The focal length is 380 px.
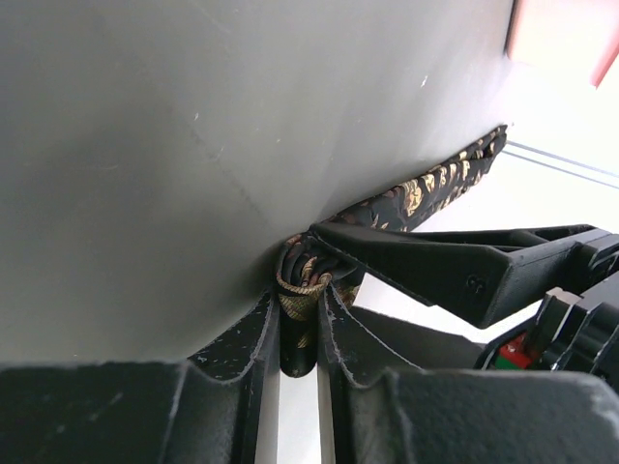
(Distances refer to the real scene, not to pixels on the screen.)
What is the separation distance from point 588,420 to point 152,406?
3.6 cm

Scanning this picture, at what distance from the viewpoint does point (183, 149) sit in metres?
0.09

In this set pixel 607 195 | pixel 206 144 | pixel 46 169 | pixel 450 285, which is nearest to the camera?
pixel 46 169

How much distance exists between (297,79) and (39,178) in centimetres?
7.2

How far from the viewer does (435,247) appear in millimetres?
121

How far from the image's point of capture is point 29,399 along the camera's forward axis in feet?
0.10

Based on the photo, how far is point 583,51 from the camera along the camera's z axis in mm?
291

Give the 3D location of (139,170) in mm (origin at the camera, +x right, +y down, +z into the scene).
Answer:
(-35, -13, 78)

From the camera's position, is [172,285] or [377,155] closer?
[172,285]

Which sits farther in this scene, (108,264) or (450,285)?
(450,285)

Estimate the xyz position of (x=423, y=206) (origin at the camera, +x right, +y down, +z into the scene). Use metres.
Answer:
(0.078, -0.020, 0.260)

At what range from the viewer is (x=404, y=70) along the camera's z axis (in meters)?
0.17

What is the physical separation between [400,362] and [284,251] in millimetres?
71

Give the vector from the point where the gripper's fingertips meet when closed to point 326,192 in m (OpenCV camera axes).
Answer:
(0.011, -0.038, 0.009)

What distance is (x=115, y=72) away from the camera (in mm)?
66

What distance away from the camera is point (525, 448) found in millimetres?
30

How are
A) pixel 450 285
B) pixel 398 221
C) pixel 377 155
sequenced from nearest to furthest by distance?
pixel 450 285, pixel 377 155, pixel 398 221

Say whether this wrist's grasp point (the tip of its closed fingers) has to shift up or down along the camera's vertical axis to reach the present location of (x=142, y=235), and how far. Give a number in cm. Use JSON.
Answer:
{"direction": "up", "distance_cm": 2.0}

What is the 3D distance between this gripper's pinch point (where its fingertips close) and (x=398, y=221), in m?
0.10

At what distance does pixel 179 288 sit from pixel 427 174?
0.21m

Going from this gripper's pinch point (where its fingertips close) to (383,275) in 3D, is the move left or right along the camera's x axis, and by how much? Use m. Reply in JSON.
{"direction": "right", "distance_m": 0.030}

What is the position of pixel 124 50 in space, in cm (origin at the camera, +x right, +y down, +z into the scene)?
(-3.2, -3.2, 6.5)

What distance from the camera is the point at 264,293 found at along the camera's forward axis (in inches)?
4.93

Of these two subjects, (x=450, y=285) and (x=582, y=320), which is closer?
(x=582, y=320)

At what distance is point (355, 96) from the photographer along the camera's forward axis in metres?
0.14

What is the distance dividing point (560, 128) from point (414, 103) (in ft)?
2.01
